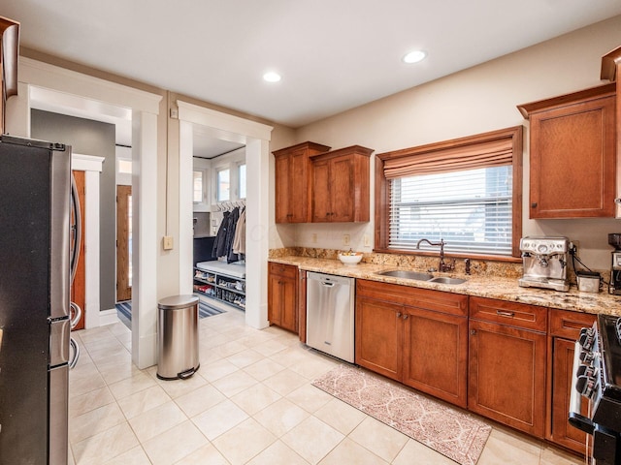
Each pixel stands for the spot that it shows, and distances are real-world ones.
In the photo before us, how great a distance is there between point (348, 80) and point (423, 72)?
26.1 inches

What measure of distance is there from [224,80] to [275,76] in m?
0.49

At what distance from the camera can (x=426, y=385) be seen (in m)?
2.29

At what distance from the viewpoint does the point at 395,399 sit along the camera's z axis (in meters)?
2.32

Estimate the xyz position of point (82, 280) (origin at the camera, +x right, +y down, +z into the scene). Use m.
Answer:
(-2.93, 0.62, 3.89)

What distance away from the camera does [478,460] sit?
173cm

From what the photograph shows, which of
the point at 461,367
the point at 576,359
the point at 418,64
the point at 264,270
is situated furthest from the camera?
the point at 264,270

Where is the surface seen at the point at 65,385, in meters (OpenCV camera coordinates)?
(-1.22, 0.76, 1.51)

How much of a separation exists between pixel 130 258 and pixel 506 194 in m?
5.53

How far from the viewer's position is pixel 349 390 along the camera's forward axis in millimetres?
2438

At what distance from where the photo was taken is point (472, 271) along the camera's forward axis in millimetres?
2619

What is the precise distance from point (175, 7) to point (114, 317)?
3.89 meters

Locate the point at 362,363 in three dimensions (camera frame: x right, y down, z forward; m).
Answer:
(0.47, 1.18, 2.71)

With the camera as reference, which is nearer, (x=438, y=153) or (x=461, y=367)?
(x=461, y=367)

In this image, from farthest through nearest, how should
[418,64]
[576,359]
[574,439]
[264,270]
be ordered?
[264,270], [418,64], [574,439], [576,359]

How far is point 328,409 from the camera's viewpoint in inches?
87.0

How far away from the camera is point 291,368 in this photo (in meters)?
2.81

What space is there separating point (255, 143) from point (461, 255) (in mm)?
2700

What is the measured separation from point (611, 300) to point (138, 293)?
11.6 ft

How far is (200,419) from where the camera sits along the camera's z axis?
2086 millimetres

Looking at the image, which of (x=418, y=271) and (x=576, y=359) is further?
(x=418, y=271)

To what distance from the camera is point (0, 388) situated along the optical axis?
4.43 ft

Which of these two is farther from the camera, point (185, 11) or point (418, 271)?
point (418, 271)
